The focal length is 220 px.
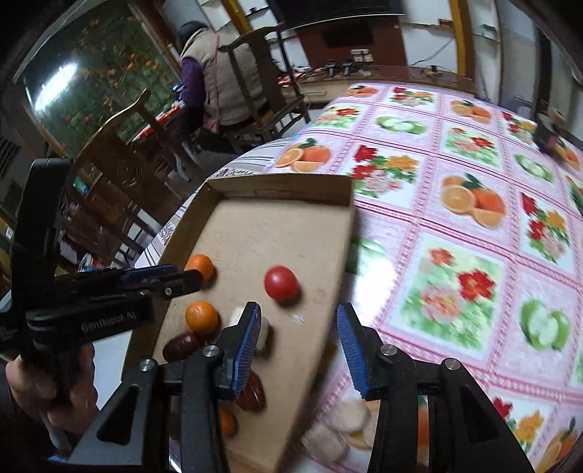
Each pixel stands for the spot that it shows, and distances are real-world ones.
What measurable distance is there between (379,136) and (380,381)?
330 mm

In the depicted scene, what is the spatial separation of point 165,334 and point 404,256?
0.282 metres

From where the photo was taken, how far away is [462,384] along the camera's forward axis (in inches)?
2.06

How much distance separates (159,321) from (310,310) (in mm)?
192

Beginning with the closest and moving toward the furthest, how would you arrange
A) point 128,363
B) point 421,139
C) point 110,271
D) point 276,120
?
point 110,271
point 128,363
point 421,139
point 276,120

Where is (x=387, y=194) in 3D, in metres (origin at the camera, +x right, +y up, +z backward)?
(0.103, 0.064, -0.238)

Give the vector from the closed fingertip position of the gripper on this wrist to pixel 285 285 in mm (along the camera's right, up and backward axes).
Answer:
(-12, 7, -61)

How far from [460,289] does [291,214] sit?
19.8 cm

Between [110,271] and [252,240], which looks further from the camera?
[252,240]

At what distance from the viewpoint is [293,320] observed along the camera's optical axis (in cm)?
19.8

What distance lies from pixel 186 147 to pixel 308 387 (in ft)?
5.939

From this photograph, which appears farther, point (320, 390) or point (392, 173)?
point (392, 173)

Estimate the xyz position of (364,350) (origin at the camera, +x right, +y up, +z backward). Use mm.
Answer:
(26, -40, -80)

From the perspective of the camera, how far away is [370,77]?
53.89 inches

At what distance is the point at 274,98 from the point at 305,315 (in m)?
1.238

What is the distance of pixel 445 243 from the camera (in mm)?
188

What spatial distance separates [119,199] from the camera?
178.0 centimetres

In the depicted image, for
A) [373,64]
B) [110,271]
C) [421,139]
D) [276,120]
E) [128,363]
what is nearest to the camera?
[110,271]

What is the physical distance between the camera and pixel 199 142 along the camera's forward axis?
4.388 feet

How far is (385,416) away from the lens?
4.8cm

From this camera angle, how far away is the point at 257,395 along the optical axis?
0.159 metres

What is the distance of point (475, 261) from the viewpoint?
0.167 meters

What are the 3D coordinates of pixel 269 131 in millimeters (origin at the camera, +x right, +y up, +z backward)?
(-157, 661, -1114)

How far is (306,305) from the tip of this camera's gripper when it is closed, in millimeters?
74

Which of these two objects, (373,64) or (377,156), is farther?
(373,64)

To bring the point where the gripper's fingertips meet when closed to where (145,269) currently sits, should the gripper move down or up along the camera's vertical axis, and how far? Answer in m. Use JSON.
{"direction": "up", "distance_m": 0.019}

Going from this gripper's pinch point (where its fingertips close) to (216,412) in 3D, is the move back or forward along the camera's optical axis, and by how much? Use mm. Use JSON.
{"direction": "back", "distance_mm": 77}
